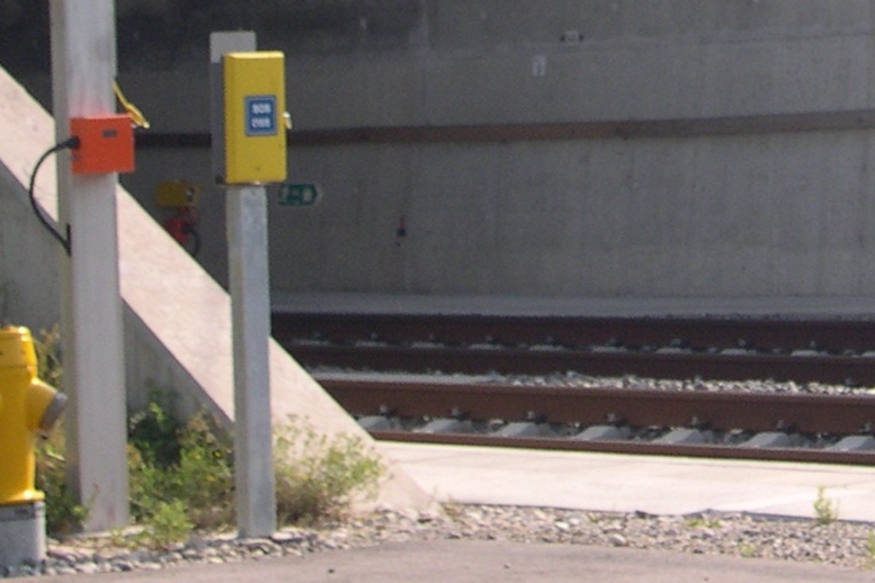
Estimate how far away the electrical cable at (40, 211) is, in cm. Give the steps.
Opposite edges: (71, 136), (64, 253)
Actual size ≈ 41.4 cm
Size in the image = √((71 − 64)² + (253 − 136)²) = 117 px
Focal length ≈ 3240 px
Depth = focal length × actual size / size in the image = 3240 × 41.4 / 117 = 1146.5 cm
